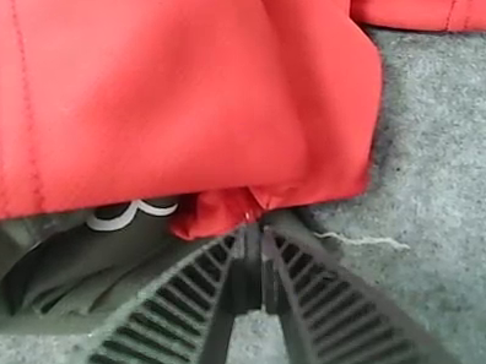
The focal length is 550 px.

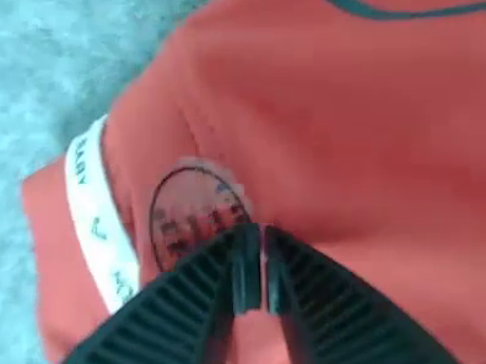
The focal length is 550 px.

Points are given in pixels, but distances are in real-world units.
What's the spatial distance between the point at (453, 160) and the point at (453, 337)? ~0.041 m
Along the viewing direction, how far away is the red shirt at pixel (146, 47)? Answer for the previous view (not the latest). ~0.129 m
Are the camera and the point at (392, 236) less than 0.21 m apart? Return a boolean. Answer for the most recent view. true
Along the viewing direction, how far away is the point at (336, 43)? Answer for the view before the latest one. ~0.184 m
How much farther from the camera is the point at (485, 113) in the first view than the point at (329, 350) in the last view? 0.111 m
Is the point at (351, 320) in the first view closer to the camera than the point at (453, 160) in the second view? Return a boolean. true
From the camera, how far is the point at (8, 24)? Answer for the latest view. ~0.150 m
